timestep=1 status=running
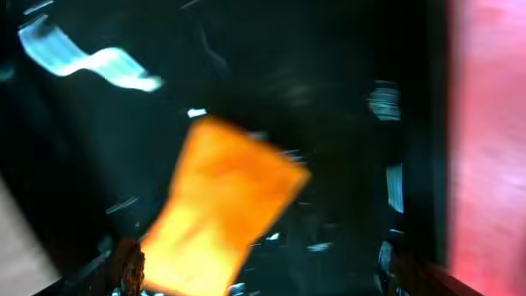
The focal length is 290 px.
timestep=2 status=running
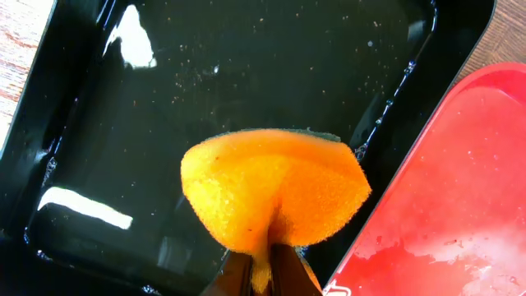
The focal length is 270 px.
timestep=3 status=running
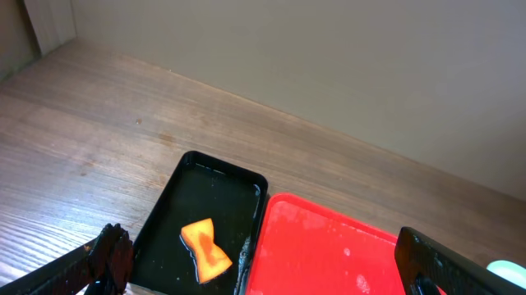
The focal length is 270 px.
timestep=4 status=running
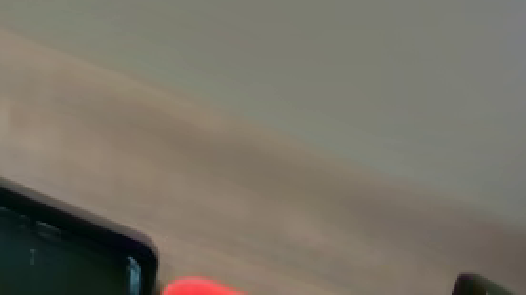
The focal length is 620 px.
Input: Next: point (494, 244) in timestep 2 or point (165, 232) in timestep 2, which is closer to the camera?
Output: Point (165, 232) in timestep 2 is nearer.
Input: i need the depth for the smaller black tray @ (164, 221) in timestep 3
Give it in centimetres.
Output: Looks like 47.6 cm.
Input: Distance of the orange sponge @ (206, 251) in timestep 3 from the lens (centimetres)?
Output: Roughly 43.4 cm.
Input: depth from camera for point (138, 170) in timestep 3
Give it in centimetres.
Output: Estimated at 53.0 cm.
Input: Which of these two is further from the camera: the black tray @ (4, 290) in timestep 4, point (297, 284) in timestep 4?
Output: That's point (297, 284) in timestep 4.
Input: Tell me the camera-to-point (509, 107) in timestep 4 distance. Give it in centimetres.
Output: Somewhere near 84.7 cm.
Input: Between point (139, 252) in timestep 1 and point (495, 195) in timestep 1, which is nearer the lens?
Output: point (139, 252) in timestep 1
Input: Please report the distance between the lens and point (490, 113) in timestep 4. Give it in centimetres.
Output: It's 85.3 cm away.
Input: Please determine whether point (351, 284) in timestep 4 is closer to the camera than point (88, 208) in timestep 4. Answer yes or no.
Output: no
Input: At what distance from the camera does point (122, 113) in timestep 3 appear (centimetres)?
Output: It's about 61.2 cm away.
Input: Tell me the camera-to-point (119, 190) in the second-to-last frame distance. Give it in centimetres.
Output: Estimated at 49.0 cm.
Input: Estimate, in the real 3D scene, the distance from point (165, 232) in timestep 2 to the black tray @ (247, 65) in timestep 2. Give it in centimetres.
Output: Looks like 12.3 cm.
